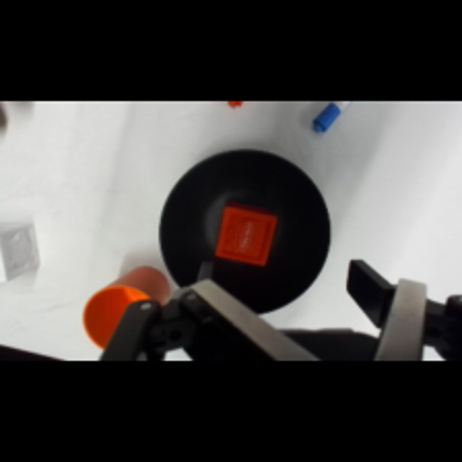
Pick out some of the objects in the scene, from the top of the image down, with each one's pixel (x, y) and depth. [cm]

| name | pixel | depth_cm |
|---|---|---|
| blue capped marker | [333, 112] | 27.5 |
| black bowl | [192, 211] | 29.0 |
| small orange object | [246, 234] | 27.7 |
| clear plastic block | [19, 256] | 28.8 |
| brown object | [153, 283] | 28.4 |
| orange cup | [106, 308] | 28.3 |
| small orange object | [104, 312] | 28.0 |

